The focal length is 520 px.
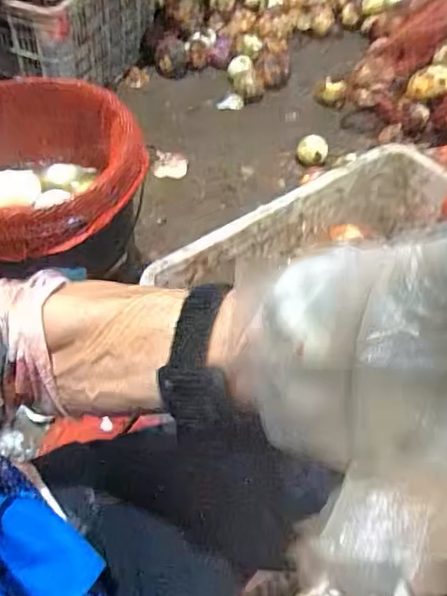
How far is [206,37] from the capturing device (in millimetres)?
1548

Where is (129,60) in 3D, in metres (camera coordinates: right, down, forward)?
(-0.283, -0.692, 1.539)

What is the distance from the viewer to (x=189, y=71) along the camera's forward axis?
150.2 centimetres

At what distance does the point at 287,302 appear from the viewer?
0.643 feet

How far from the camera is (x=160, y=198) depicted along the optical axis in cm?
126.0

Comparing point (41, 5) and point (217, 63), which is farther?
point (217, 63)

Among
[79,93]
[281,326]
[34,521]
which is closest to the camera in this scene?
[281,326]

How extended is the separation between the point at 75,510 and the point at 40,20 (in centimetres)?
113.2

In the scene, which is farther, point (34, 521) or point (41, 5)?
point (41, 5)

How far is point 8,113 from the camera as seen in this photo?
2.690 ft

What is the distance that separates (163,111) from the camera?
1493 millimetres

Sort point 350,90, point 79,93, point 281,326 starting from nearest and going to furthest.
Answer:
point 281,326
point 79,93
point 350,90

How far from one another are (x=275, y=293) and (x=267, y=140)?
4.219 ft

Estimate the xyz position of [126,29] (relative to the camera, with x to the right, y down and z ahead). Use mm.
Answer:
(-275, -740, 1458)

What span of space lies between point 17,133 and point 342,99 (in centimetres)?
92.3

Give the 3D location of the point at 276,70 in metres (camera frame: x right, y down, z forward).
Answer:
(0.142, -0.644, 1.551)

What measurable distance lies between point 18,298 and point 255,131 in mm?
1240

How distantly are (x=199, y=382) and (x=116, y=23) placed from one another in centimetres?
143.2

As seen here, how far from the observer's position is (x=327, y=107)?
1.48m

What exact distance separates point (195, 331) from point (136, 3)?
1.47 m

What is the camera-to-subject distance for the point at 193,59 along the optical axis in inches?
59.38

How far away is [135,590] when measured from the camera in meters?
0.38
